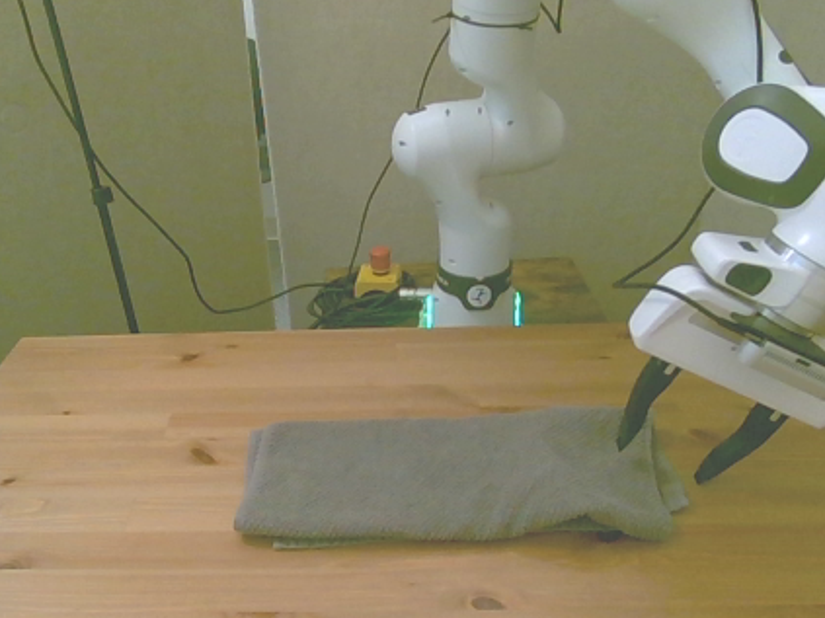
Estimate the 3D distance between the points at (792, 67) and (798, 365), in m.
0.275
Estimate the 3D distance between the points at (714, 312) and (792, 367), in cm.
8.5
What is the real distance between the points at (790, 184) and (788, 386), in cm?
17.2
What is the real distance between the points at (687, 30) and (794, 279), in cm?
28.4
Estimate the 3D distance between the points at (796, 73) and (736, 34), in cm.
6.5
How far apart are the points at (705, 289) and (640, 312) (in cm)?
5.6
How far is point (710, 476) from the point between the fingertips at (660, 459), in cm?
4.7
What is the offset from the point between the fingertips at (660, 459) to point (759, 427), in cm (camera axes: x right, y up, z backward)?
7.3, 3.1, 3.9
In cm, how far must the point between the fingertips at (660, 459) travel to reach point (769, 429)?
9.5
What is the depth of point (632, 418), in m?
0.685
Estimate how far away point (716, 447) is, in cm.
70.9
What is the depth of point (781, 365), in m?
0.638
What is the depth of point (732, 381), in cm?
64.9
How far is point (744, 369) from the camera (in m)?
0.642
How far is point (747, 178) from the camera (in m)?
0.596
